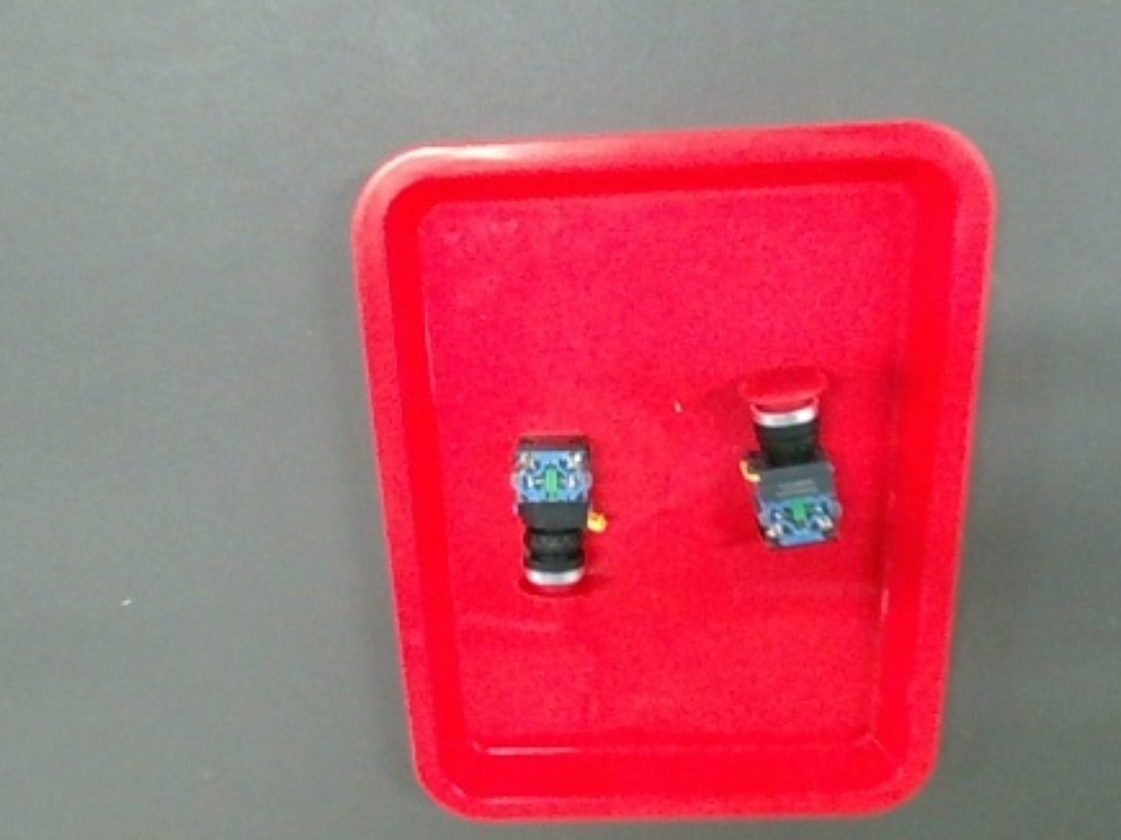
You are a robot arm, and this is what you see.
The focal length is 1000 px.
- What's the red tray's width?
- approximately 10.4 inches
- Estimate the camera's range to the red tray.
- approximately 17.7 inches
